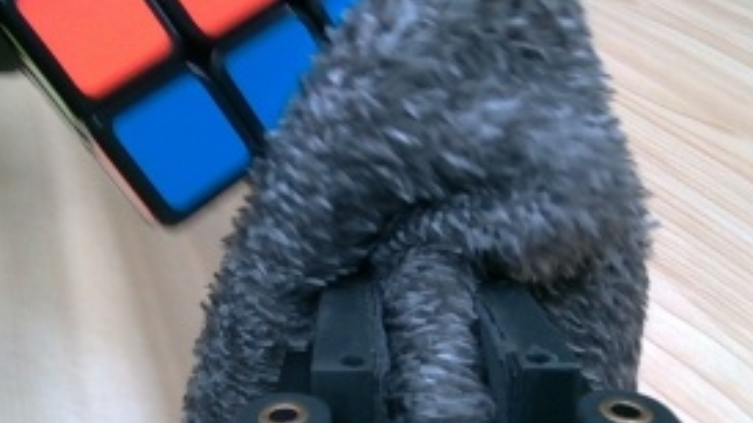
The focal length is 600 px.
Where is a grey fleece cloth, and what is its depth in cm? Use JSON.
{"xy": [443, 177], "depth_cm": 9.2}
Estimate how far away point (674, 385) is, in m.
0.186
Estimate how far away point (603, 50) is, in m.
0.333
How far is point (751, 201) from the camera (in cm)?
24.2
